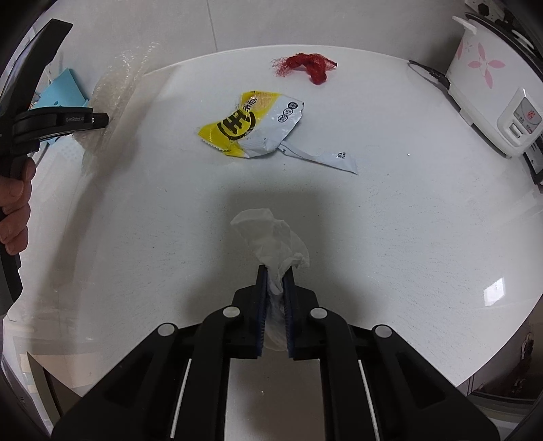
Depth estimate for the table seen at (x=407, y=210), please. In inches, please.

~6.4 in

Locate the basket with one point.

I can't find the basket in this picture.

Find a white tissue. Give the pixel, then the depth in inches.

(x=272, y=237), 5.0 in

